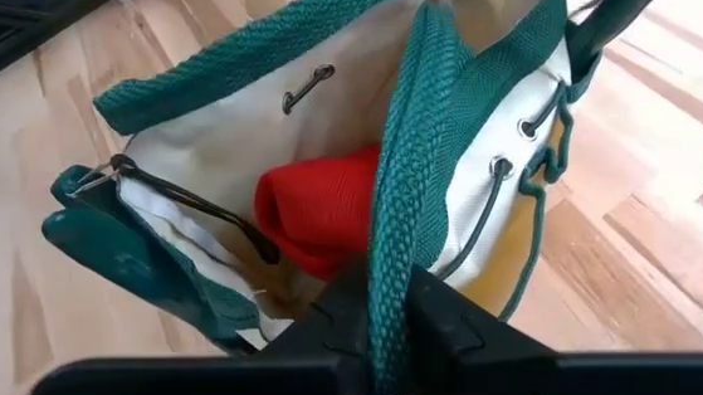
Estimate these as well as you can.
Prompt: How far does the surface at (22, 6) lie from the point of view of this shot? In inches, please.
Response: 16.7 in

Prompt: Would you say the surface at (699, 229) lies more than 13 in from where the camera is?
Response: No

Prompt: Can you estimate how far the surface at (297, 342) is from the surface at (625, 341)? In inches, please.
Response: 9.0 in

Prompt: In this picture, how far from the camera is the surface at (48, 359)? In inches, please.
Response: 11.4 in

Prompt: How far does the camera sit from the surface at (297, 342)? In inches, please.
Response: 2.4 in

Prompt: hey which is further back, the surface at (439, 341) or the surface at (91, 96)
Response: The surface at (91, 96)

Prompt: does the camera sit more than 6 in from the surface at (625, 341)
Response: Yes

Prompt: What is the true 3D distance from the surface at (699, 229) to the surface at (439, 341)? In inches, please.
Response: 9.9 in

